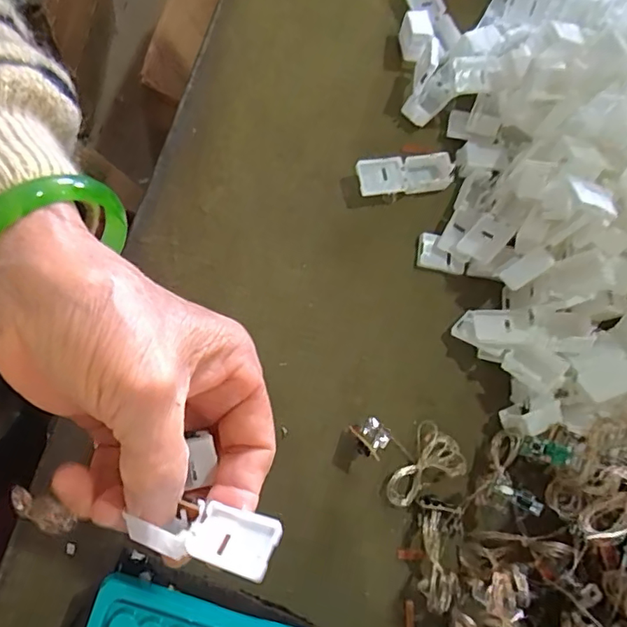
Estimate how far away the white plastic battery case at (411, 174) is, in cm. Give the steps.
Edges: (357, 178), (454, 170)
True span ≈ 5.5 cm
Apparent span = √((454 - 357)² + (178 - 170)²) = 97 px
Focal length ≈ 520 px
Depth = focal length × true span / apparent span = 520 × 5.5 / 97 = 29.5 cm
